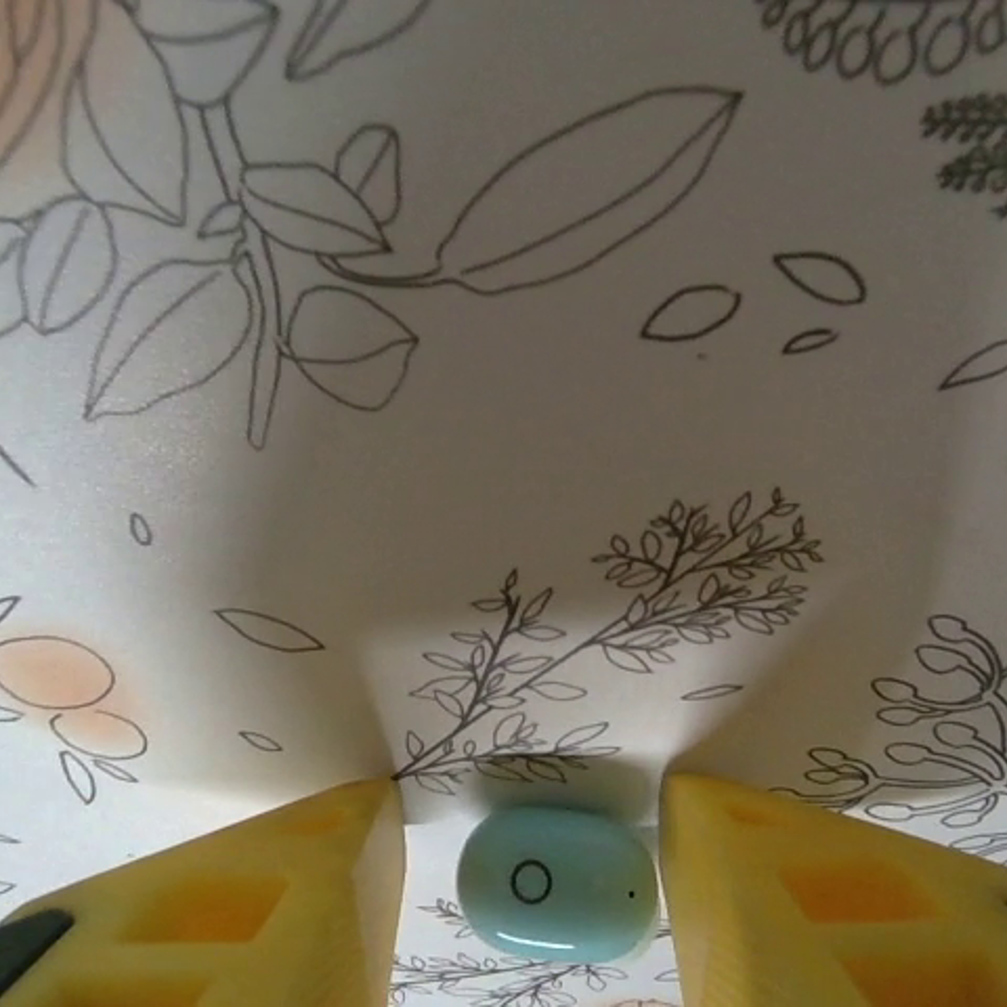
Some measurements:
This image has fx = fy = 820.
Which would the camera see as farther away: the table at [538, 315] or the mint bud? the mint bud
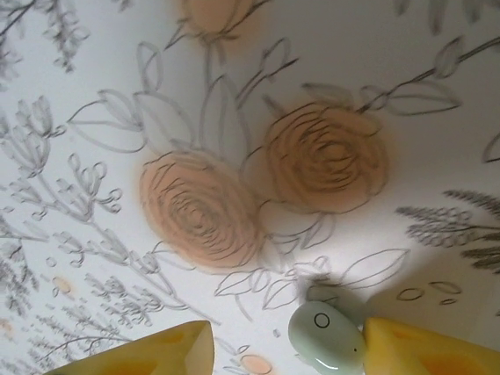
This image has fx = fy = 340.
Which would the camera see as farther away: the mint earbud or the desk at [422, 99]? the mint earbud
